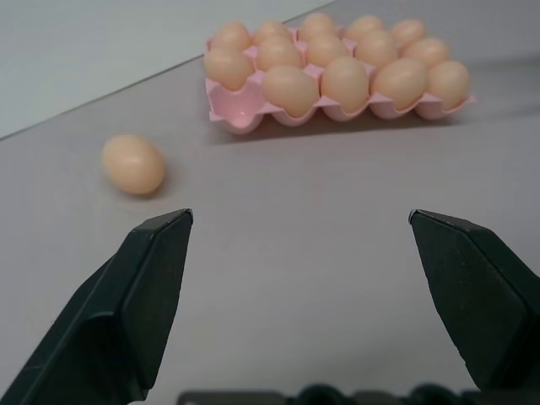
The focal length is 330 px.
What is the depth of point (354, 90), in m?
0.259
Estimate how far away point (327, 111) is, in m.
0.268
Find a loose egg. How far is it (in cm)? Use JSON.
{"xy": [134, 164], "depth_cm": 21.1}
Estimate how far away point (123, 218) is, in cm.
22.0
